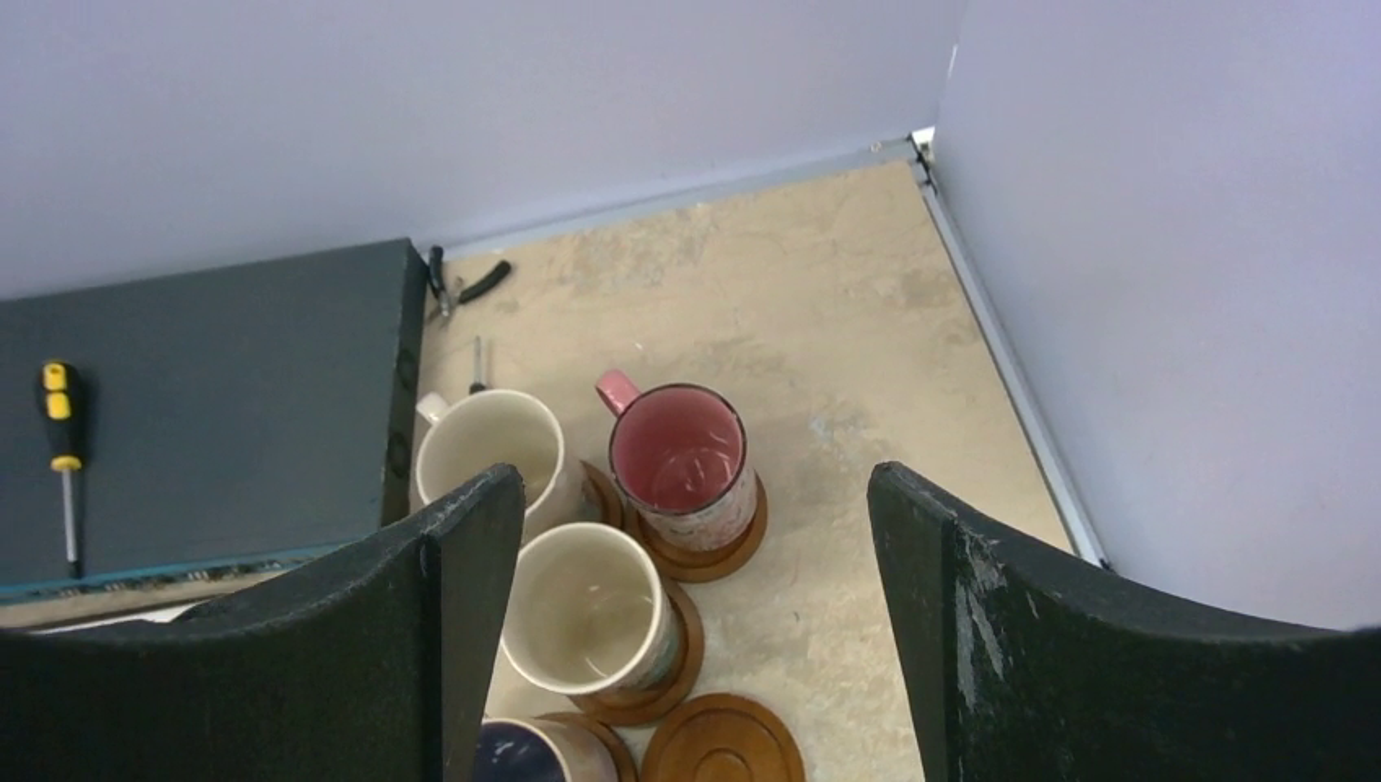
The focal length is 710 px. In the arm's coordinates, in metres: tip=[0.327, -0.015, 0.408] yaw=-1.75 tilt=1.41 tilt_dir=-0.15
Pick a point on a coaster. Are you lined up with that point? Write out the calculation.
Coaster: pixel (722, 740)
Where the gripper would land, going straight down: (779, 702)
Error right in the image ≈ -0.038 m
Error up in the image ≈ -0.025 m
Image right, in the arm's axes = (cos(yaw), sin(yaw)) = (cos(-1.75), sin(-1.75)) = (-0.178, -0.984)
Image up, in the arm's axes = (-sin(yaw), cos(yaw)) = (0.984, -0.178)
Move = error right * image right + error up * image up = -0.038 * (-0.178, -0.984) + (-0.025) * (0.984, -0.178) = (-0.018, 0.042) m
Target = tip + move = (0.327, -0.015) + (-0.018, 0.042) = (0.309, 0.027) m
Distance to move = sqrt((-0.018)^2 + 0.042^2) = 0.046 m
Lined up (within 0.02 m)? 0.046 >= 0.02, so no
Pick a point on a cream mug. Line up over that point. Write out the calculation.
Cream mug: pixel (495, 427)
Where the gripper would land, going straight down: (779, 702)
Error right in the image ≈ -0.172 m
Error up in the image ≈ 0.154 m
Image right, in the arm's axes = (cos(yaw), sin(yaw)) = (cos(-1.75), sin(-1.75)) = (-0.178, -0.984)
Image up, in the arm's axes = (-sin(yaw), cos(yaw)) = (0.984, -0.178)
Move = error right * image right + error up * image up = -0.172 * (-0.178, -0.984) + 0.154 * (0.984, -0.178) = (0.182, 0.142) m
Target = tip + move = (0.327, -0.015) + (0.182, 0.142) = (0.509, 0.127) m
Distance to move = sqrt(0.182^2 + 0.142^2) = 0.231 m
Lined up to begin with (within 0.02 m)? 0.231 >= 0.02, so no
